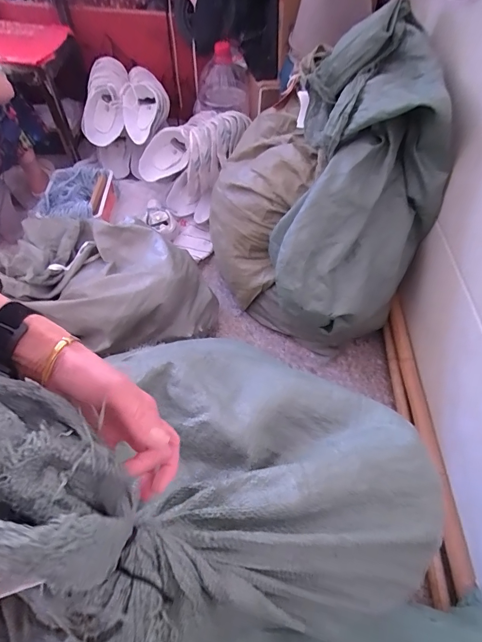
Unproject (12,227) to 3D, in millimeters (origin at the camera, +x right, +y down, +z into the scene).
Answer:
(-857, -352, 1429)

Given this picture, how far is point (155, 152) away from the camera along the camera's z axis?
1487 mm

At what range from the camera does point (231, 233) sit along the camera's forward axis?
1263 mm

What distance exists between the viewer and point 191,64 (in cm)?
152.7

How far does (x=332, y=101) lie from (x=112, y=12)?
100.1 centimetres

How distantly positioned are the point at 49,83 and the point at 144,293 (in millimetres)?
945

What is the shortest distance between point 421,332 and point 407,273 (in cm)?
19.0

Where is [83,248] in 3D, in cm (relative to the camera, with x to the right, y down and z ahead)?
(-49.3, -22.9, 119.9)

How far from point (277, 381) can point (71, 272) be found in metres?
0.846

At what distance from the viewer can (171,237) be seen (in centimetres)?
151.3

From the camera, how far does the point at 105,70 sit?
1460mm

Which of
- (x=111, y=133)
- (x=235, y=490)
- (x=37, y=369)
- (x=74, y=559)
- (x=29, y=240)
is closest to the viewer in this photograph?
(x=74, y=559)

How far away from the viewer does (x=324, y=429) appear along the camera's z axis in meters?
0.556

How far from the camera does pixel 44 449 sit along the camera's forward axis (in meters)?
0.260

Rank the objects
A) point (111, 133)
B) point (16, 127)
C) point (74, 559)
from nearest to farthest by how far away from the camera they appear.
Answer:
point (74, 559) < point (16, 127) < point (111, 133)

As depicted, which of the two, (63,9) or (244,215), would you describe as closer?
(244,215)

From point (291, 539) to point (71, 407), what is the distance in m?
0.249

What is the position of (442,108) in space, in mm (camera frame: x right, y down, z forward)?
(457, -482, 883)

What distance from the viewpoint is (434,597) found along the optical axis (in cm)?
90.4

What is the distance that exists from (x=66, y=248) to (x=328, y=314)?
0.813 meters

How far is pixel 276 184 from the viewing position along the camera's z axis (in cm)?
109.2

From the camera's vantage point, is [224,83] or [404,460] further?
[224,83]

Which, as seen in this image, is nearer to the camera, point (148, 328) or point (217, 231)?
point (148, 328)
